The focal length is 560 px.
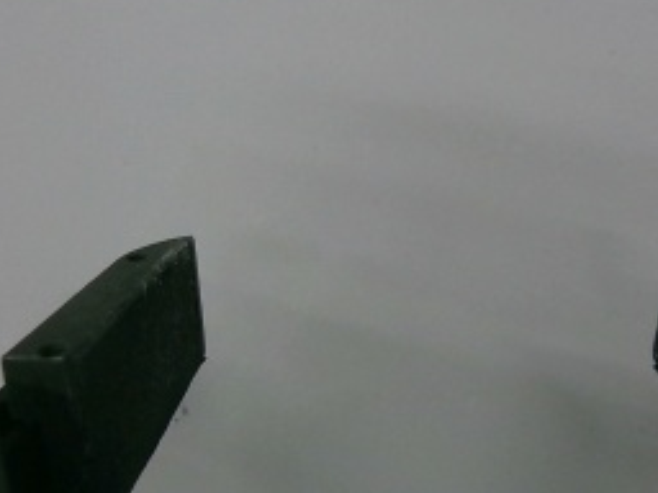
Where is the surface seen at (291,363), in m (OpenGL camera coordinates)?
(-0.007, -0.024, -0.120)

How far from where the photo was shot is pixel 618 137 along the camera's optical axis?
0.144 metres

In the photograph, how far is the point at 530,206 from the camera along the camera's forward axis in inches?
5.30

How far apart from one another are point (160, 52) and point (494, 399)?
0.138 m

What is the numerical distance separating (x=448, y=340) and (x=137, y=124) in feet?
0.338

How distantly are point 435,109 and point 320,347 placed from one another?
0.075 metres

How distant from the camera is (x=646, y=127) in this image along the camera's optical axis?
0.145m

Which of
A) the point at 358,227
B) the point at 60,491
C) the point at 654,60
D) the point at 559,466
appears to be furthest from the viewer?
the point at 654,60

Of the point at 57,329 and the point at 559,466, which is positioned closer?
the point at 57,329

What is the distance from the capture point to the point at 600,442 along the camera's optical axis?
10.6 cm

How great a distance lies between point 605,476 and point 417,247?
61mm

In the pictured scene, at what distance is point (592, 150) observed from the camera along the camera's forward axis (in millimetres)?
142

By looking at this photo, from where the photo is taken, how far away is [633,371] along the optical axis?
4.41 inches

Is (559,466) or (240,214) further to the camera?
(240,214)

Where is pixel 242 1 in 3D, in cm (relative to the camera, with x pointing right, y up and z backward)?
(-2.8, 8.1, -18.4)

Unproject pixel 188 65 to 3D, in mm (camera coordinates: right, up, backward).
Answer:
(-41, 54, -169)

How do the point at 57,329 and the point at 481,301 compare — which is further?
the point at 481,301

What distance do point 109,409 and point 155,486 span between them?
5.0cm

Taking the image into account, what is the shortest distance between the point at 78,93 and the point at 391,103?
91 millimetres

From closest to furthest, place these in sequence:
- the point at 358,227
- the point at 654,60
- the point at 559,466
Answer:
the point at 559,466 < the point at 358,227 < the point at 654,60

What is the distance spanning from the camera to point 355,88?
0.160m

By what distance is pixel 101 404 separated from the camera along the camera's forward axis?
0.066m

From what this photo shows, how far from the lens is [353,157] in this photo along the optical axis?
14.7cm
